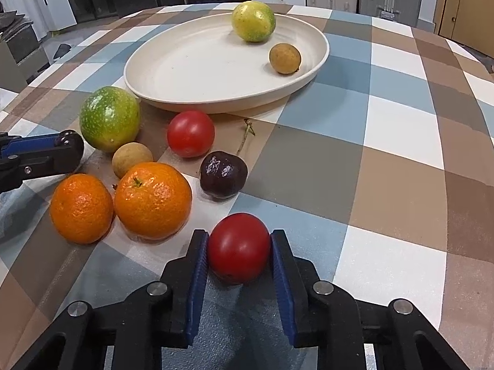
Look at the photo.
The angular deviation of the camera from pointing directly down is 36°.
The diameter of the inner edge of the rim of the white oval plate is 0.185 m.
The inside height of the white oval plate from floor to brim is 0.024 m.
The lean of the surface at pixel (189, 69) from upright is 89°.
